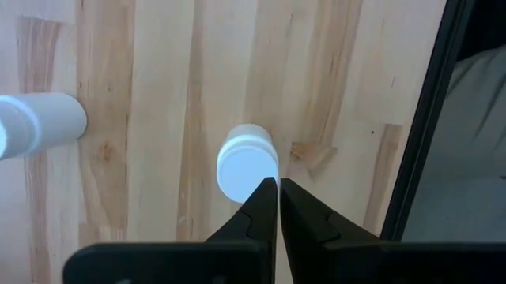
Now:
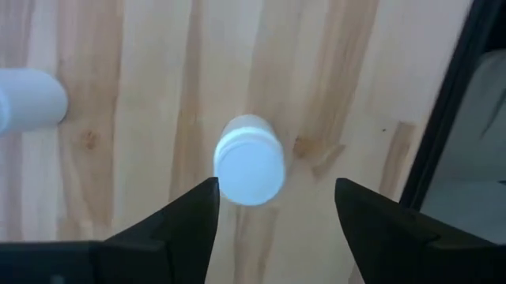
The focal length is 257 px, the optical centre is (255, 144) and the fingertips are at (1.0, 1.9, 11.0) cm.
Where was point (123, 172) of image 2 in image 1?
[137, 180]
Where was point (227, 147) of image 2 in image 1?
[227, 153]
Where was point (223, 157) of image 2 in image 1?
[223, 162]
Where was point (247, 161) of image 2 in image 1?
[245, 165]
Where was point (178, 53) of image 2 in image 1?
[182, 71]
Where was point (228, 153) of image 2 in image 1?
[228, 158]
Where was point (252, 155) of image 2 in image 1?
[249, 159]
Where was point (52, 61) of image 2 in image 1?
[73, 84]
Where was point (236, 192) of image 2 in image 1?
[235, 192]
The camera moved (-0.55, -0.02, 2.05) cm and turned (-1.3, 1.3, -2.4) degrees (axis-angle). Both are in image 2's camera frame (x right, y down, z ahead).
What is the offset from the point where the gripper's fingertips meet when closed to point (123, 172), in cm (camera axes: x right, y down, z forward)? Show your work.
In image 1: (137, 180)
Lens distortion: small
Without the rotation = (137, 180) rotated by (1.3, -1.3, 2.4) degrees = (129, 169)
Disparity in x = 129 - 123 = 6 px, too small to triangulate
Estimated depth ≈ 20.9 cm
Right of the camera = (x - centre x) · depth / focal length = (123 - 255) · 20.9 / 257 = -10.7 cm
Down from the camera = (y - centre y) · depth / focal length = (172 - 144) · 20.9 / 257 = 2.3 cm
From the fingertips = (right, down, depth) - fingertips = (-10.7, 2.3, 20.9) - (1.0, 1.9, 11.0) = (-11.7, 0.4, 9.9) cm
Is that point where the fingertips would close? no
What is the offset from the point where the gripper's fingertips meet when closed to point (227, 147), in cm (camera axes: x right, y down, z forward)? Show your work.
In image 1: (227, 153)
Lens distortion: small
Without the rotation = (227, 153) rotated by (1.3, -1.3, 2.4) degrees = (221, 146)
Disparity in x = 221 - 227 = -6 px, too small to triangulate
Estimated depth ≈ 13.1 cm
Right of the camera = (x - centre x) · depth / focal length = (227 - 255) · 13.1 / 257 = -1.4 cm
Down from the camera = (y - centre y) · depth / focal length = (147 - 144) · 13.1 / 257 = 0.2 cm
From the fingertips = (right, down, depth) - fingertips = (-1.4, 0.2, 13.1) - (1.0, 1.9, 11.0) = (-2.4, -1.7, 2.1) cm
Is that point where the fingertips would close? no
